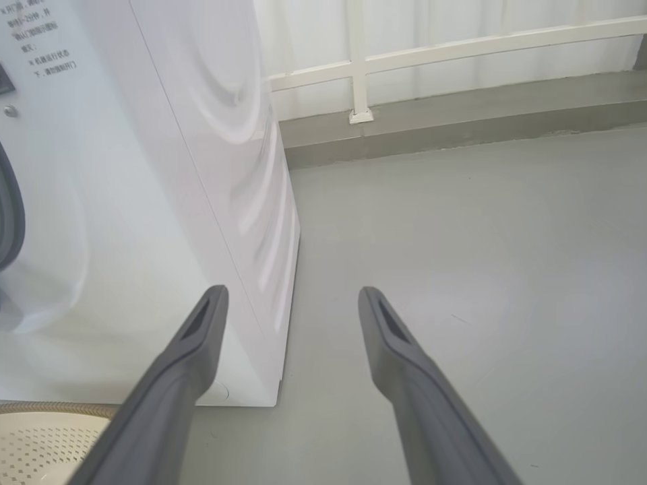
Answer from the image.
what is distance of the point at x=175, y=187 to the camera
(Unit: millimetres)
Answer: It's 231 millimetres away.
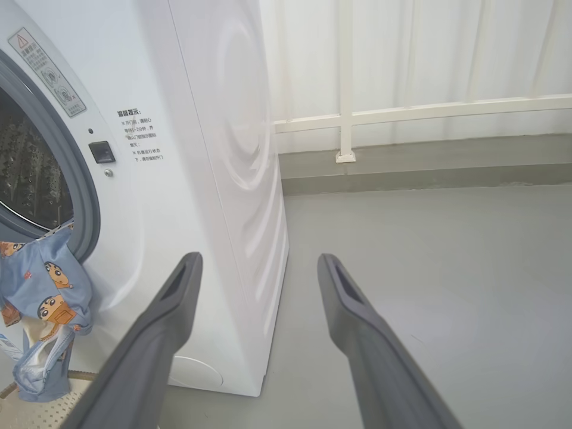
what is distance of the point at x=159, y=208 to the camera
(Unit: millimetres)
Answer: It's 275 millimetres away.
